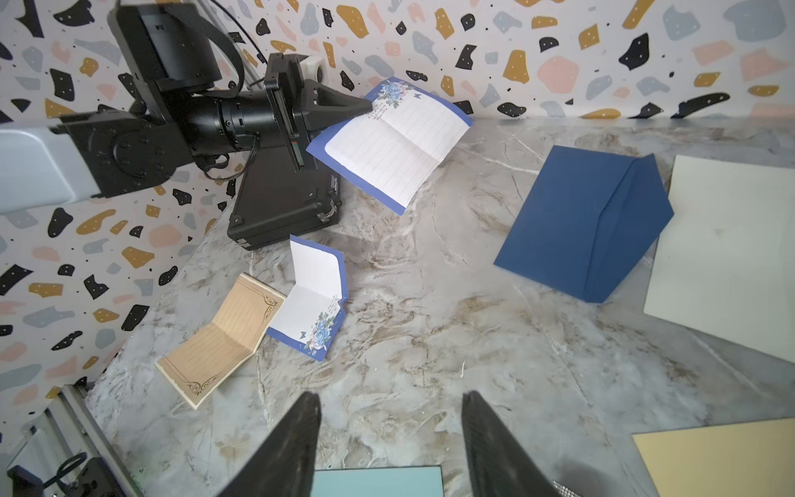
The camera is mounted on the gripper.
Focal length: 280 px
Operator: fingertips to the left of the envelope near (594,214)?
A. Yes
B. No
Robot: A.
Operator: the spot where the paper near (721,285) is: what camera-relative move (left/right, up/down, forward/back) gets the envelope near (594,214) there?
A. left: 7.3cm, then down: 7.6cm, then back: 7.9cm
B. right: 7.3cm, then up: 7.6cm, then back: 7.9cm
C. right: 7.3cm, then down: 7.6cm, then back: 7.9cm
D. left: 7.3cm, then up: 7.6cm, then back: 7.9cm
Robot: C.
